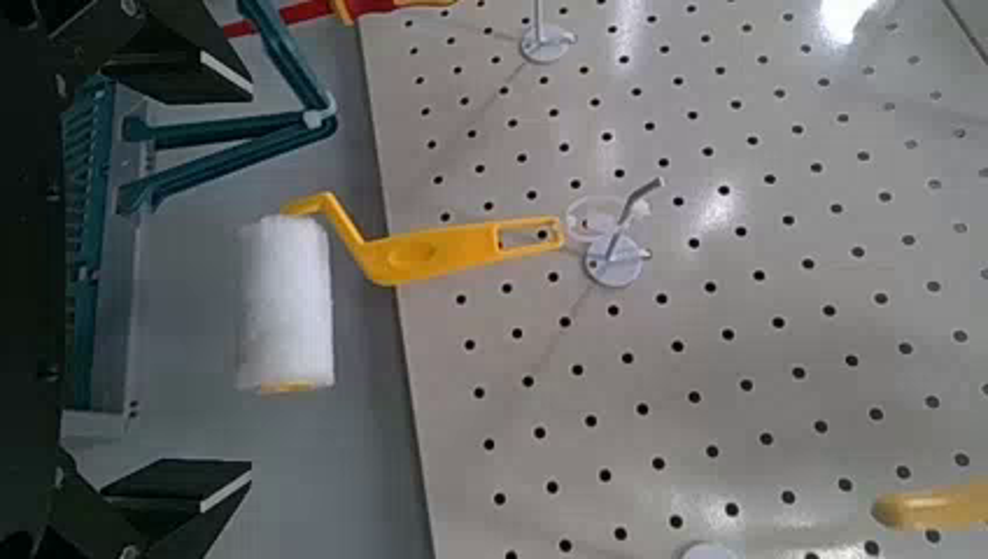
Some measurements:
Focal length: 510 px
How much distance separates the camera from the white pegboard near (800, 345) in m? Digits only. 0.277
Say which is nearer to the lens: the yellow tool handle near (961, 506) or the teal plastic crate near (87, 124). yellow tool handle
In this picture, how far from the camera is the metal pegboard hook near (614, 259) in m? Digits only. 0.302
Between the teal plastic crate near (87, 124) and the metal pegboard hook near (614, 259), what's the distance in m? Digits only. 0.315
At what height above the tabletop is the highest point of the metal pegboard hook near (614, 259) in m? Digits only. 0.120
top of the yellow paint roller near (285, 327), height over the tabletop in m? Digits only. 0.123
